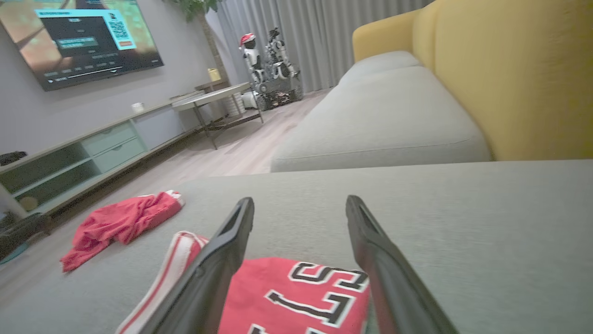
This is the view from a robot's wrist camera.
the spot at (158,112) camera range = 7.6 ft.
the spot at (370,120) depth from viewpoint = 2.1 ft.
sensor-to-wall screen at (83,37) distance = 6.2 ft.
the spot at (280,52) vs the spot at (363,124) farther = The spot at (280,52).
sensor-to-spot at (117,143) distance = 6.4 ft.
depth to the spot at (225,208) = 1.3 ft.
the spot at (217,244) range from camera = 0.3 ft.
